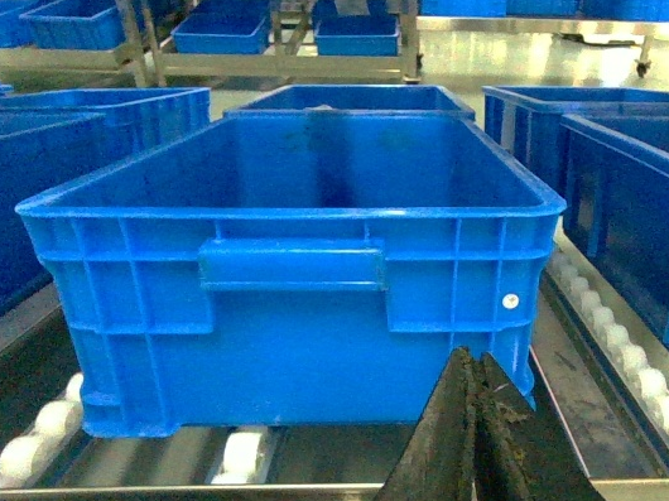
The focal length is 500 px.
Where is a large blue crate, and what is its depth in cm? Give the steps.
Location: (264, 261)
Edge pixels: (56, 282), (549, 256)
Size in the image = sqrt((549 - 56)^2 + (282 - 256)^2) = 494 px
True size: about 29.6 cm
Depth = focal length * true size / size in the image = 500 * 29.6 / 494 = 30.0 cm
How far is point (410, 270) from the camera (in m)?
0.30
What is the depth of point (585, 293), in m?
0.57
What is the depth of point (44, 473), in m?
0.33
